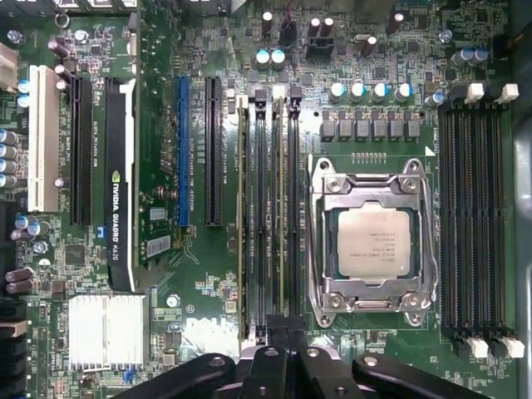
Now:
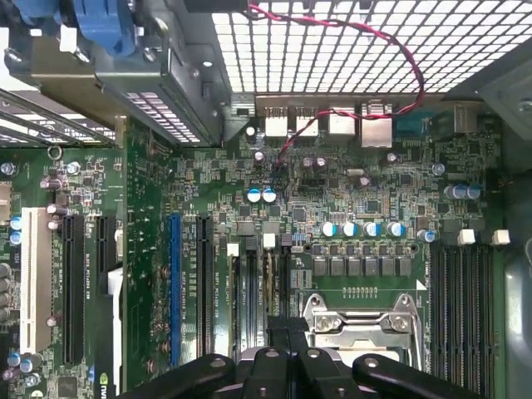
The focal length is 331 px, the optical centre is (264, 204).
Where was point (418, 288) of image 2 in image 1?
[427, 153]
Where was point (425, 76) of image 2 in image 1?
out of view
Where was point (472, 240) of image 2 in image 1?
[481, 93]
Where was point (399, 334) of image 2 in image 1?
[409, 195]
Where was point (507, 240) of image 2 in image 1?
[516, 93]
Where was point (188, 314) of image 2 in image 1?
[196, 181]
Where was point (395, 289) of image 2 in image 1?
[403, 155]
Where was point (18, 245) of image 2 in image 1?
[26, 108]
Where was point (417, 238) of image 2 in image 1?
[425, 104]
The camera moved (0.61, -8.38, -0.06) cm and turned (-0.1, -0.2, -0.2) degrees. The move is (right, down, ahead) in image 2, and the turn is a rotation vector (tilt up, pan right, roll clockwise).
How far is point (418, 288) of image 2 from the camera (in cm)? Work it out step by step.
Same point in image 1: (427, 153)
Lens distortion: small
Corrected for the turn = (427, 153) rotated by (0.1, 0.2, 0.2) degrees = (429, 153)
Parallax in y = 153 - 288 = -135 px
Pixels from centre = 153 - 204 = -51 px
Depth = (focal length × move down - pixels from centre × move ahead) / parallax = (331 × (-8.38) - (-51) × (-0.06)) / (-135) = (-2773.78 - 3.06) / (-135) = -2776.84 / (-135) = 20.6 cm
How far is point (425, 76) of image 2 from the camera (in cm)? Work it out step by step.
Same point in image 1: out of view, so can't triangulate
Depth by eye ≈ 14.8 cm
